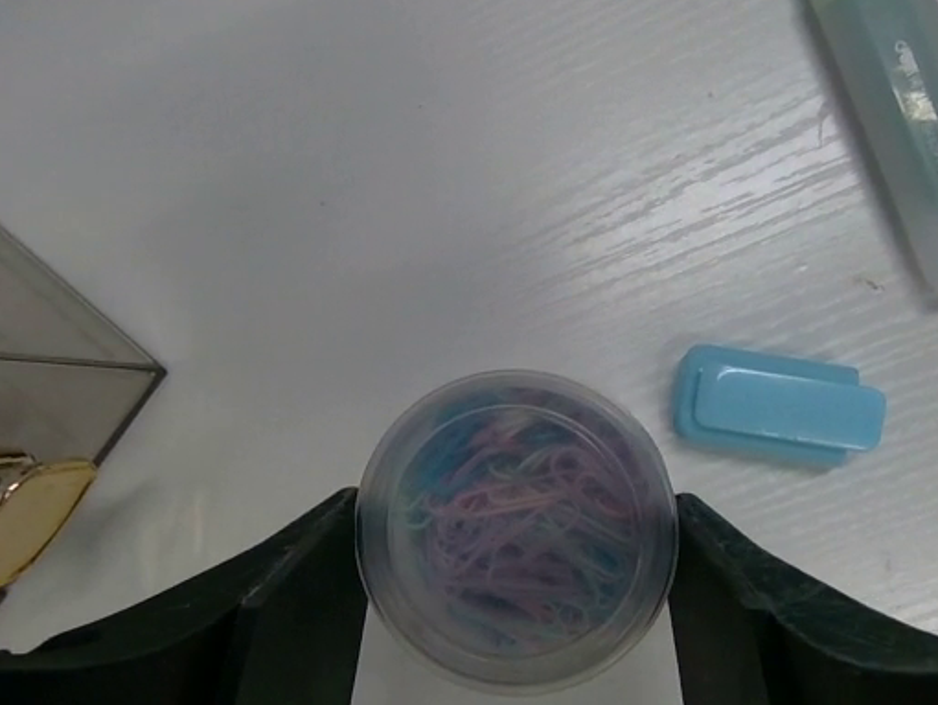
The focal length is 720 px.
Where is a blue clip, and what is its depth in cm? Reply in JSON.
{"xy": [778, 405], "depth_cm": 15.9}
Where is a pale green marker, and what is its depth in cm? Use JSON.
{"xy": [920, 124], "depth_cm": 16.0}
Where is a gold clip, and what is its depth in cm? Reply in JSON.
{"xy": [10, 512], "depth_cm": 15.8}
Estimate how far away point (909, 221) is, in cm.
16.5
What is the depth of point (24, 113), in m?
0.196
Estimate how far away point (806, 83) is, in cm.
17.1
